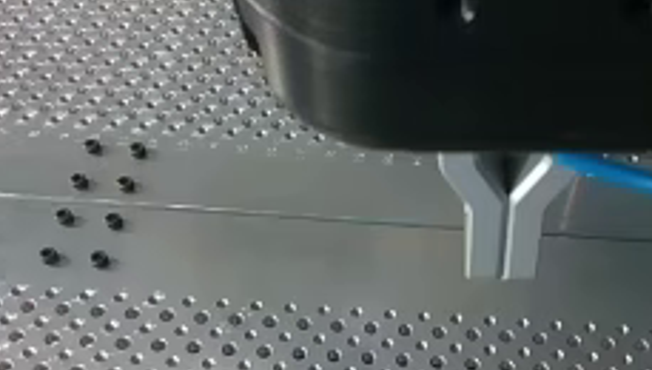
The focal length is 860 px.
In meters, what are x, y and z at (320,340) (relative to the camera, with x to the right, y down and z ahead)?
(-0.003, 0.091, 0.508)

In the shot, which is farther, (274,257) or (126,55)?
(126,55)

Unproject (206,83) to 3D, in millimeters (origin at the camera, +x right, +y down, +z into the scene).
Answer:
(-85, -73, 648)

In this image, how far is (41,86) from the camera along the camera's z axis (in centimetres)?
65.0

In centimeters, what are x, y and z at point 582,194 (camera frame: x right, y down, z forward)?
(17.1, 0.6, 56.5)

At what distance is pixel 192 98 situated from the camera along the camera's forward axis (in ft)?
2.10

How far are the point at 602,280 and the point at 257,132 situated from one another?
10.08 inches

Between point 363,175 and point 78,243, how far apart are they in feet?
0.60

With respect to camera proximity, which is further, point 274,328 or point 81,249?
point 81,249

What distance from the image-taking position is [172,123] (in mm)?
623

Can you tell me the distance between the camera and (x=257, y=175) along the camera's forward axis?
58.9cm

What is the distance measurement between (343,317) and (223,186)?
0.425 ft

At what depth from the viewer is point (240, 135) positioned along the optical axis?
0.61 metres

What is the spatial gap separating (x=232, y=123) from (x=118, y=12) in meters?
0.15

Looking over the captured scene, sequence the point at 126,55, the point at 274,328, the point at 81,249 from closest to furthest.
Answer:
1. the point at 274,328
2. the point at 81,249
3. the point at 126,55

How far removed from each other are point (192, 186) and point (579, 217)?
0.26m

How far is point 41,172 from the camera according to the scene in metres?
0.60

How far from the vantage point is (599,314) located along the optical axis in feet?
1.66

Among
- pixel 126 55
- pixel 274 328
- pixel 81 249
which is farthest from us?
pixel 126 55

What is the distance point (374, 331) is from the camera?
51.0 centimetres

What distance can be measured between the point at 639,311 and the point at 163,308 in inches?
11.21

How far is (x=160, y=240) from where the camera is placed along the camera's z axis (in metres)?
0.56

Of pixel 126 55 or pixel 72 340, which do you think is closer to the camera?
pixel 72 340
